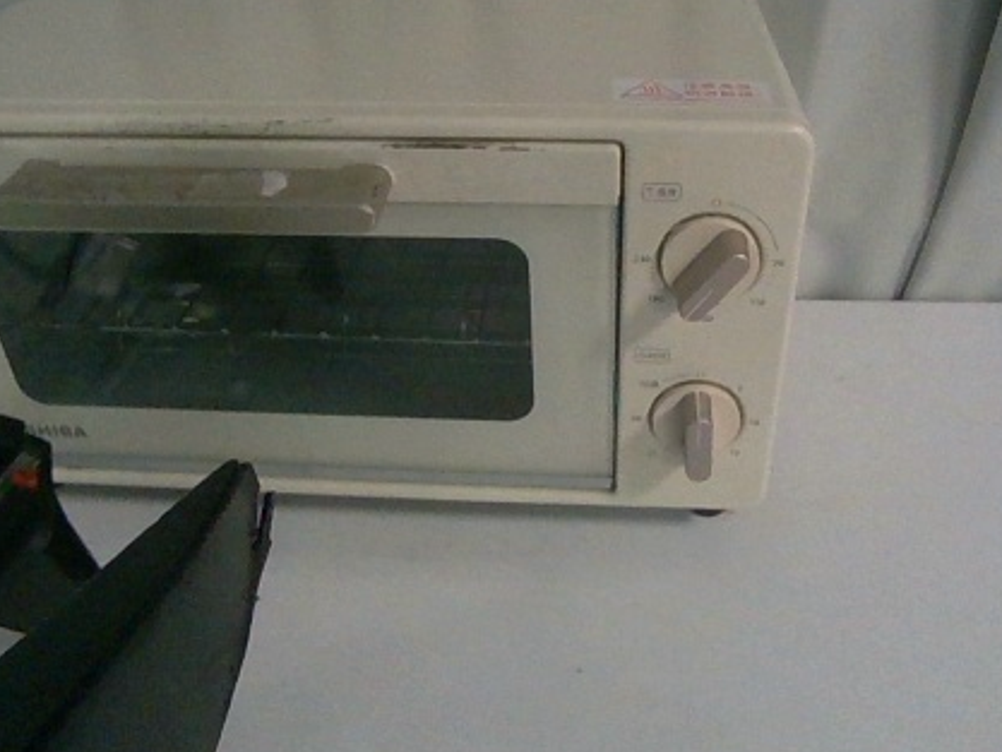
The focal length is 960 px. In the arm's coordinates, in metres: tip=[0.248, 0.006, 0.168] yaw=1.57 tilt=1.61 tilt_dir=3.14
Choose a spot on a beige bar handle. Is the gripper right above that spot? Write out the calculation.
Beige bar handle: pixel (193, 191)
Where the gripper would land: below the picture
Error right in the picture ≈ -0.120 m
Error up in the picture ≈ 0.212 m
Picture right, in the arm's axes = (cos(yaw), sin(yaw)) = (cos(1.57), sin(1.57)) = (0.001, 1.000)
Picture up, in the arm's axes = (-sin(yaw), cos(yaw)) = (-1.000, 0.001)
Move = error right * picture right + error up * picture up = -0.120 * (0.001, 1.000) + 0.212 * (-1.000, 0.001) = (-0.212, -0.120) m
Target = tip + move = (0.248, 0.006) + (-0.212, -0.120) = (0.036, -0.114) m
Length of the move = sqrt((-0.212)^2 + (-0.120)^2) = 0.244 m
Lined up (within 0.02 m)? 0.244 >= 0.02, so no
